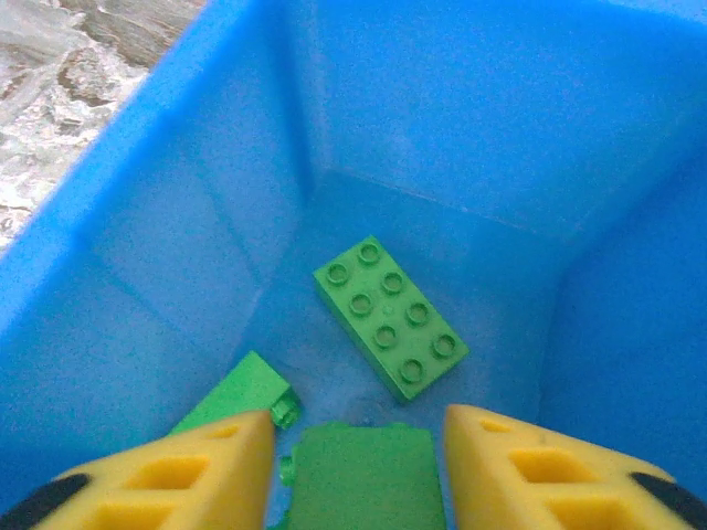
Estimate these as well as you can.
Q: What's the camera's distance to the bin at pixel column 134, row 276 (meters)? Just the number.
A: 0.107
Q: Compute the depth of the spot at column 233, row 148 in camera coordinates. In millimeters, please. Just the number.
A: 134
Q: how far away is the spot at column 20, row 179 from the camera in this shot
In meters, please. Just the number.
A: 0.226
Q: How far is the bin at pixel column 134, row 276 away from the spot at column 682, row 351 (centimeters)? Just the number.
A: 13.8
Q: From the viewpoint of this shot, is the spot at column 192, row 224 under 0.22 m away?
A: Yes
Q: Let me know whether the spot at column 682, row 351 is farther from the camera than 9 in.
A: No
